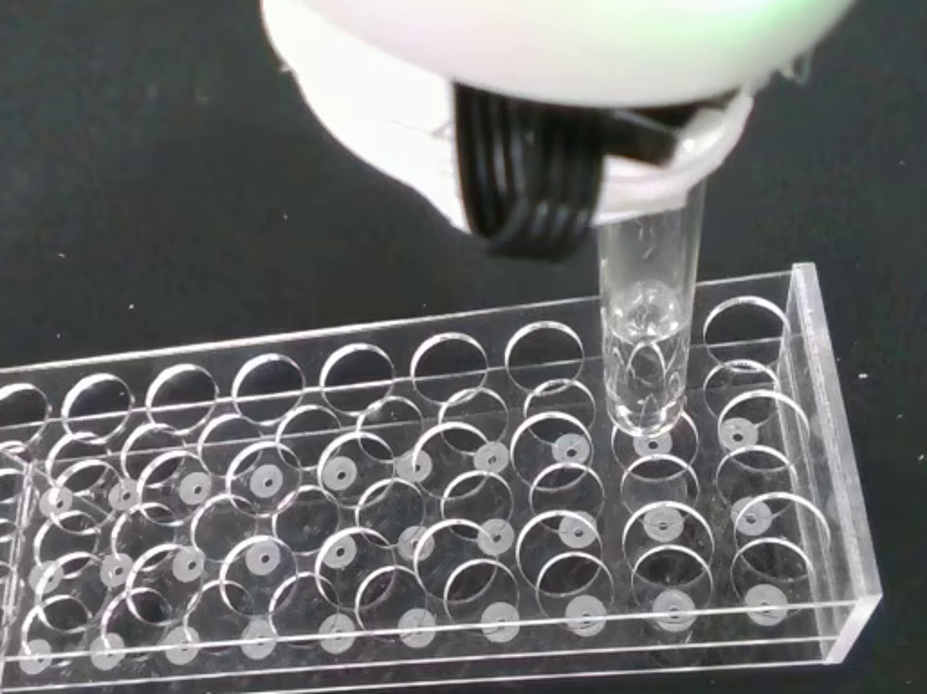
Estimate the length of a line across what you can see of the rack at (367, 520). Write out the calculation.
True span ≈ 11.2 cm
Edges: (317, 330), (362, 686)
Span in pixels = sqrt((362 - 317)^2 + (686 - 330)^2) = 359 px
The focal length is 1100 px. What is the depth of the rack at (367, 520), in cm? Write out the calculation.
Depth = focal length * true span / span in pixels = 1100 * 11.2 / 359 = 34.3 cm
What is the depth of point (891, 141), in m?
0.350
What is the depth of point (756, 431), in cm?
31.4
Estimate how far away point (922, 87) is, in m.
0.356
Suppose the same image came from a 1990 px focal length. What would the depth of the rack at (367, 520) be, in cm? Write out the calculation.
Depth = focal length * true span / span in pixels = 1990 * 11.2 / 359 = 62.1 cm
